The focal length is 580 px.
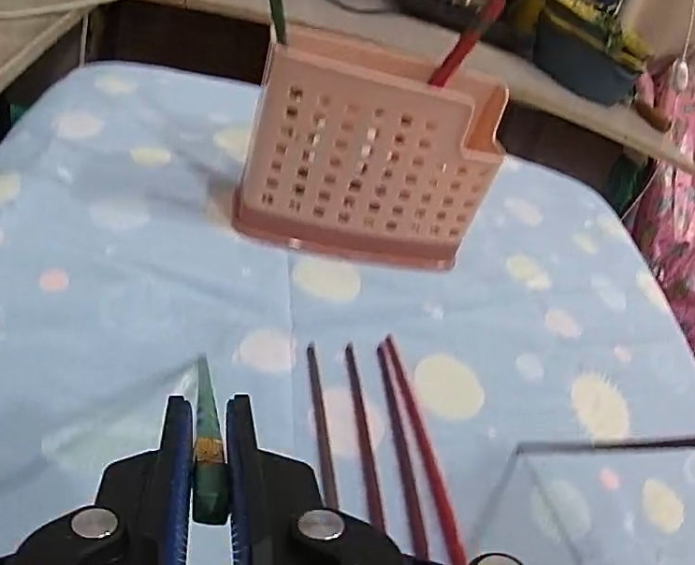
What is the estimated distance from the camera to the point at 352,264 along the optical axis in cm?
43.4

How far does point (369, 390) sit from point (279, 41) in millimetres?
229

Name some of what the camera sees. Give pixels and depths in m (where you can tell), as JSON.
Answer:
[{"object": "pink perforated utensil holder", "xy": [361, 156], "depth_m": 0.387}, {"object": "blue spotted tablecloth", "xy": [113, 264], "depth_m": 0.355}, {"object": "green chopstick", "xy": [209, 460]}]

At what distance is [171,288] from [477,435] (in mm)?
220

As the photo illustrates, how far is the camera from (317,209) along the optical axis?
419 mm

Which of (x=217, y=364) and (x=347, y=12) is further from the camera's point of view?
(x=347, y=12)

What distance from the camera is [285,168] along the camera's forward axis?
1.283 feet

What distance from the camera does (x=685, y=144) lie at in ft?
3.546

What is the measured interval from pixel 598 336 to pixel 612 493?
0.159m

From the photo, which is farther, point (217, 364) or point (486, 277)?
point (486, 277)

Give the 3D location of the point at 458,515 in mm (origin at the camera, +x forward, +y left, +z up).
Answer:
(307, -69, -131)

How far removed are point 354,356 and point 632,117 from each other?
97.4 centimetres

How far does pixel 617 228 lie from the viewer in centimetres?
66.3

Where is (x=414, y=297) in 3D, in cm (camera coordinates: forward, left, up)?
(43.0, -5.1, -1.2)

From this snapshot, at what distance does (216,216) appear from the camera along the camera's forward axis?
427 mm

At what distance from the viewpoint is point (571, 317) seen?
0.481m

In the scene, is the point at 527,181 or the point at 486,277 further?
the point at 527,181

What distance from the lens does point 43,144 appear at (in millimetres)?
423
